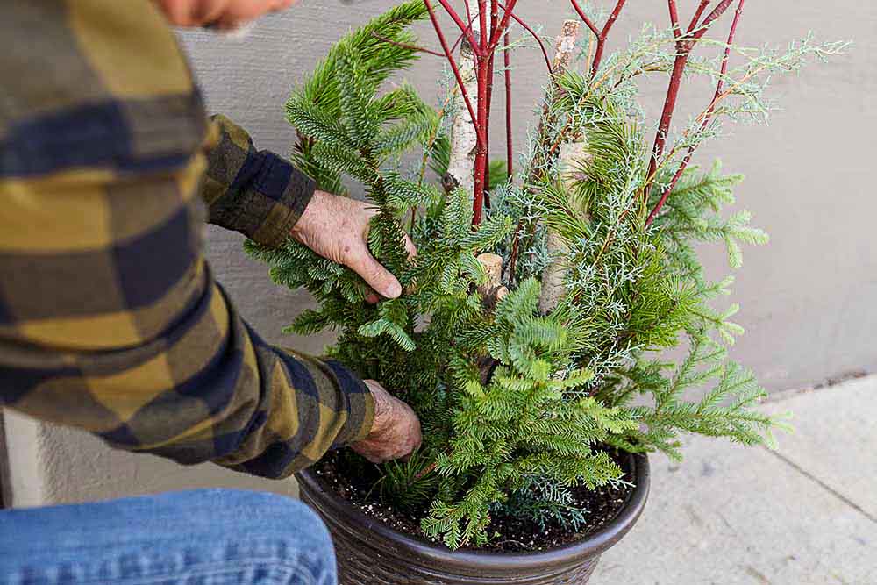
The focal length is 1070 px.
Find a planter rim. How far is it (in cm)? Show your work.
Location: (488, 556)
Opposite edges: (312, 503), (628, 530)
Span in pixels = √((628 - 312)² + (530 - 503)²) = 317 px
Real span ≈ 35.0 cm
Depth = focal length × real span / span in pixels = 1070 × 35.0 / 317 = 118.1 cm
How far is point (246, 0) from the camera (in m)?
0.80
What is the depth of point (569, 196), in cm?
118.0
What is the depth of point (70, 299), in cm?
75.1
